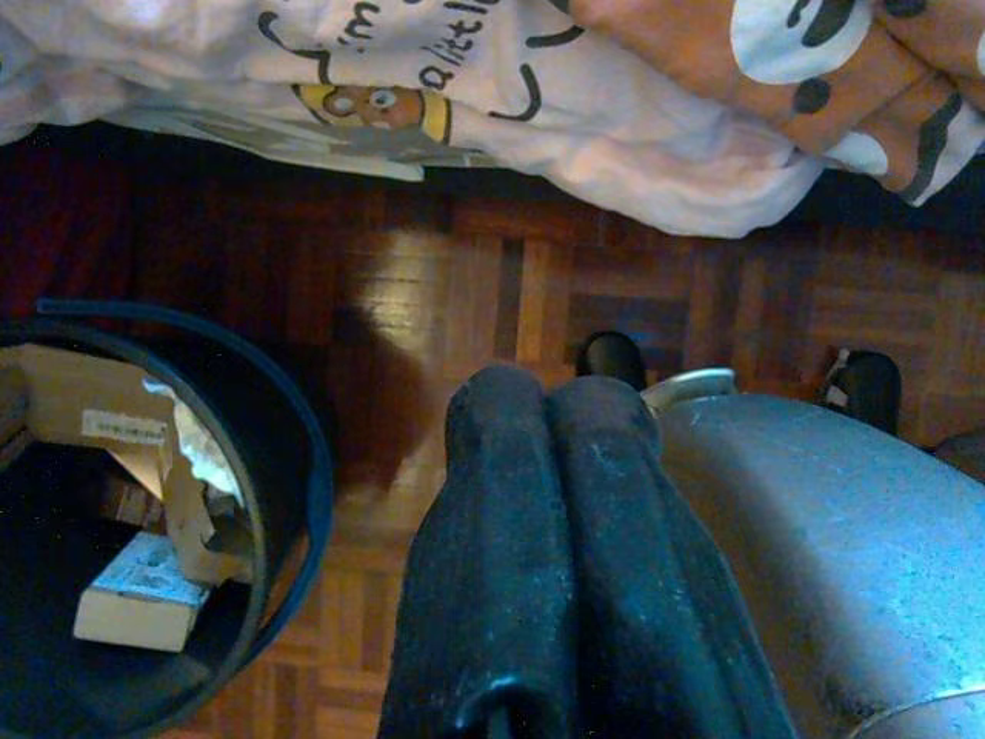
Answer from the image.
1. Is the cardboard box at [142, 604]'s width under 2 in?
no
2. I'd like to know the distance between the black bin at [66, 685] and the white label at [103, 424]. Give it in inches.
Straight line: 7.7 in.
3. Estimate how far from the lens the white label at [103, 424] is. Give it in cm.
Its depth is about 51.1 cm.
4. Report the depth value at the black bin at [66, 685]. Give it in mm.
I'd say 458 mm.
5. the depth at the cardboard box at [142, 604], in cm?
Depth: 48.3 cm.
